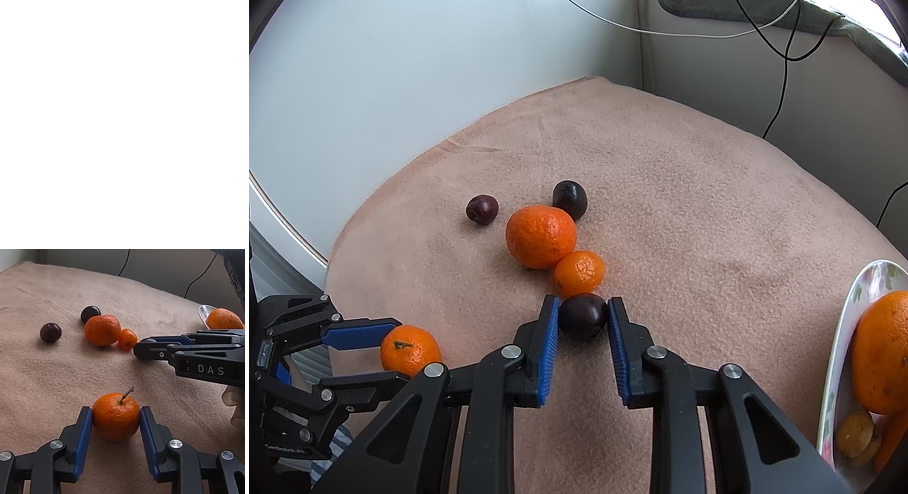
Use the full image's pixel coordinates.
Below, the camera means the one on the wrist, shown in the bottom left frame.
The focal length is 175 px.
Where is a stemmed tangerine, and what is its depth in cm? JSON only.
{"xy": [115, 420], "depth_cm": 11.0}
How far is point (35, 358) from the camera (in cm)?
16.0
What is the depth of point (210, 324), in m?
0.277
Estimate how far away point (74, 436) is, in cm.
8.4
